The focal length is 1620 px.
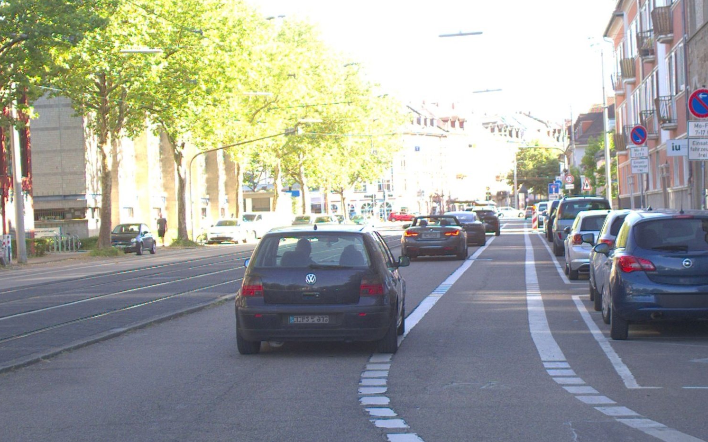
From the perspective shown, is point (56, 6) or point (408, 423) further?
point (56, 6)

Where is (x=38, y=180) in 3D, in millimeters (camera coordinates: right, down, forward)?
(-14768, -1867, 76184)

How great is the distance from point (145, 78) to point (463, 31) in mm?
13216

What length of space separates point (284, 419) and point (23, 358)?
5.18 m

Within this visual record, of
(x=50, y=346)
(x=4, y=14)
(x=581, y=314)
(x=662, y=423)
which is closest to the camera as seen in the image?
(x=662, y=423)

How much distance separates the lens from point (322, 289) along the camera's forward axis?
637 inches

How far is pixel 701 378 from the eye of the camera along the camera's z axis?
567 inches

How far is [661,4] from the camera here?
66.4 metres

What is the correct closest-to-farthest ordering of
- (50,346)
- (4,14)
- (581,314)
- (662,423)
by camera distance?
(662,423) < (50,346) < (581,314) < (4,14)

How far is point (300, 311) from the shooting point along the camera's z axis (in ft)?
52.6

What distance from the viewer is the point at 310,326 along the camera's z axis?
16.2 meters

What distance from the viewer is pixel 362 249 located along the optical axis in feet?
53.9

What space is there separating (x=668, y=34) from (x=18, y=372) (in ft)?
177

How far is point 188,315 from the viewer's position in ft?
76.1

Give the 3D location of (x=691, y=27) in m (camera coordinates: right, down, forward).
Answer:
(11.65, -6.65, 56.14)

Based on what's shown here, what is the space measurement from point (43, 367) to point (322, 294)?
111 inches

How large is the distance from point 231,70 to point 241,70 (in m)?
0.45

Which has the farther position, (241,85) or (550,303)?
(241,85)

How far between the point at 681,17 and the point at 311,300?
42958 mm

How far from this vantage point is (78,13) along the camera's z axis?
4996cm

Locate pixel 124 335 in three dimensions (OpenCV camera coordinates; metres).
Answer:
(-2.76, 1.36, 19.52)

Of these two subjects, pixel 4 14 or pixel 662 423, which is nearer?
pixel 662 423

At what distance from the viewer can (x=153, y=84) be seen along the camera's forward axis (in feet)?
251
